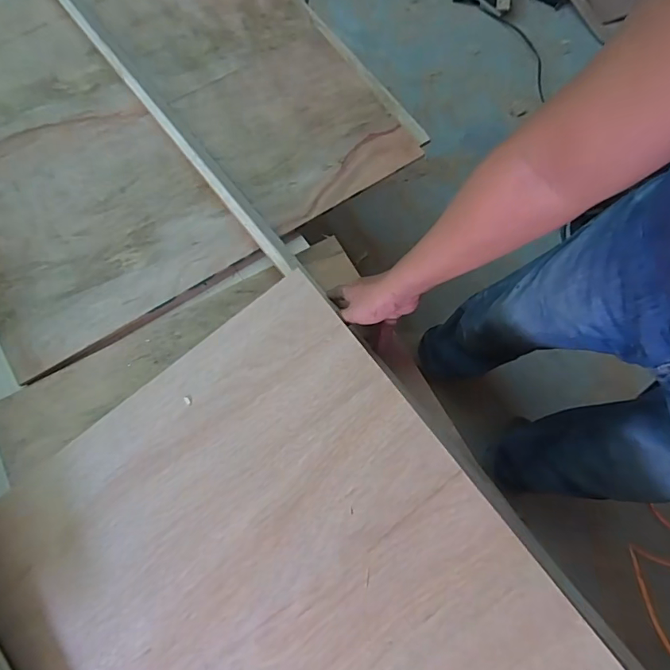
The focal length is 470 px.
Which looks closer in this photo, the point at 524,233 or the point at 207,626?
the point at 524,233

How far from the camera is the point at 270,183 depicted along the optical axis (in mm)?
786

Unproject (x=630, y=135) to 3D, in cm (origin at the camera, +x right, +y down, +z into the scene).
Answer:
(18.7, -12.7, 29.7)

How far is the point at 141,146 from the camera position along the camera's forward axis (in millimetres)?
800

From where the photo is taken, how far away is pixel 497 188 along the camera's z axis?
39.9cm

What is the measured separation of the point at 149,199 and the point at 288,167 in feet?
0.787

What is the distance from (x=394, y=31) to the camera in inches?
62.88

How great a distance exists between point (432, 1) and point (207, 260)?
1.490 m

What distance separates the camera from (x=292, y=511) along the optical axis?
22.91 inches

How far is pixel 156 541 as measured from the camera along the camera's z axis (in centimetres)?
59.9

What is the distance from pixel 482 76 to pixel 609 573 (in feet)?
4.784

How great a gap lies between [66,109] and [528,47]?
4.825 feet

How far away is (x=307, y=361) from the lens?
0.623 m

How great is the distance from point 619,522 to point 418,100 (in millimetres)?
1322

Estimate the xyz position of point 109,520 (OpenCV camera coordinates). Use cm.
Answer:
(-29.5, 24.2, 61.2)

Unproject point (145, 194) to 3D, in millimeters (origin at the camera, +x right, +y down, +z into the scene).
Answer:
(-316, -235, 770)

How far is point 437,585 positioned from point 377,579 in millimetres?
68

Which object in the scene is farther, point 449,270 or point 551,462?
point 551,462

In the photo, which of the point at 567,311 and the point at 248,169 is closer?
the point at 567,311

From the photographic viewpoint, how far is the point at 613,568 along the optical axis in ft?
3.445

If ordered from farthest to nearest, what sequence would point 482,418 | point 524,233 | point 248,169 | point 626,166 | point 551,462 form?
point 482,418 > point 551,462 > point 248,169 > point 524,233 > point 626,166

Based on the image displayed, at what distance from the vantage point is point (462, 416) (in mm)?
1177

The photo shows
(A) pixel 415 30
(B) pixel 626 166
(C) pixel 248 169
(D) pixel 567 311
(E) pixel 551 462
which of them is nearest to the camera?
(B) pixel 626 166
